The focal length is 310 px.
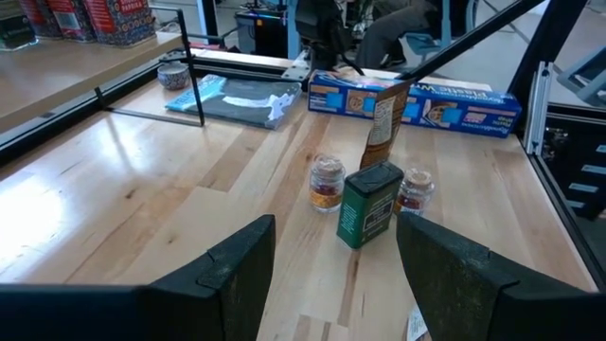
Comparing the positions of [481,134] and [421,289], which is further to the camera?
[481,134]

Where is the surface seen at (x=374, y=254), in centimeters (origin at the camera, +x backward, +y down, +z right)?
(-32.3, 8.6, 7.3)

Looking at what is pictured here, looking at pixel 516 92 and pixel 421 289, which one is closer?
pixel 421 289

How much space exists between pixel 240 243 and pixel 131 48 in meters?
0.397

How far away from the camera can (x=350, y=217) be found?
1.003 feet

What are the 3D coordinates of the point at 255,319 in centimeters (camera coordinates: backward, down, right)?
(-8.1, 3.9, -1.3)

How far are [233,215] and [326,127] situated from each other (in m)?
0.243

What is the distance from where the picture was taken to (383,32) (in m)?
2.447

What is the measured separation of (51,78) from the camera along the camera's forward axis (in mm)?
298

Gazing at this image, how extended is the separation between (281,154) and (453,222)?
247mm

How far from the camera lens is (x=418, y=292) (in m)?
0.090

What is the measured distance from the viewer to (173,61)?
2.236 feet

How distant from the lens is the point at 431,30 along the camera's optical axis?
2.480 meters

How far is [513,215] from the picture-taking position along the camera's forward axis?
375 mm

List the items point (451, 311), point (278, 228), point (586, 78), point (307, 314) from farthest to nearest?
point (586, 78)
point (278, 228)
point (307, 314)
point (451, 311)

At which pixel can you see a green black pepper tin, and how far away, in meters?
(369, 206), 0.290 meters

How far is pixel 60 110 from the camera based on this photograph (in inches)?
19.75

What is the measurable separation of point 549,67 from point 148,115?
68.5 cm
